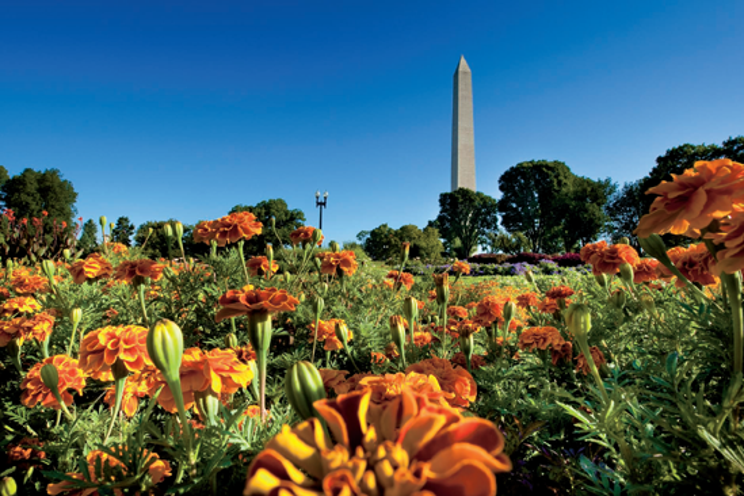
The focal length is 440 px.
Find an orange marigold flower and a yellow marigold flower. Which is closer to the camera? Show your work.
Orange marigold flower: at (255, 302), depth: about 29.9 cm
Yellow marigold flower: at (91, 269), depth: about 56.0 cm
Comparison: 29.9 < 56.0
Closer to the camera: orange marigold flower
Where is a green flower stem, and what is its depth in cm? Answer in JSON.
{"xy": [117, 405], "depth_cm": 29.4}
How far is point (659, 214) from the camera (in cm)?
26.9
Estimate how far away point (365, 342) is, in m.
0.59
